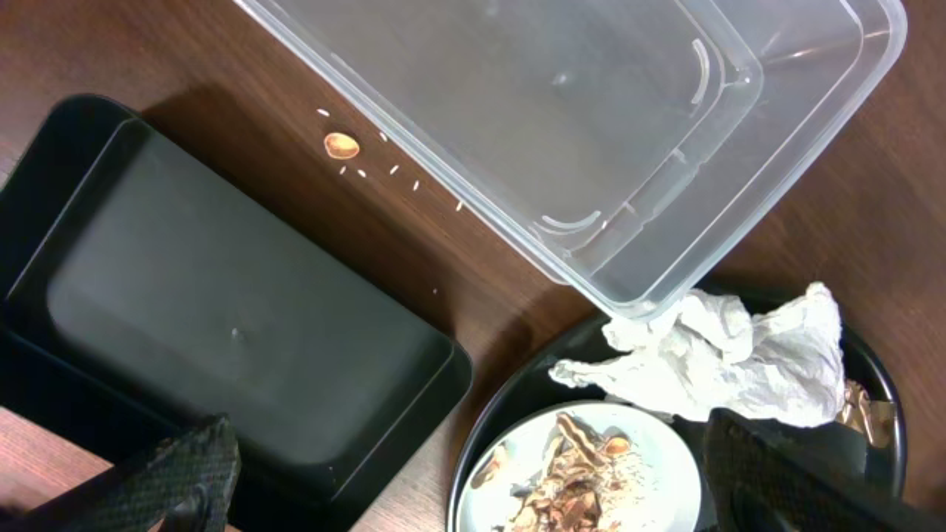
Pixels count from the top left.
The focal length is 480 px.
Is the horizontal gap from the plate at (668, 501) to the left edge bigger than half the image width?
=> Yes.
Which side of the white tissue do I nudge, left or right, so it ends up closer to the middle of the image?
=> Right.
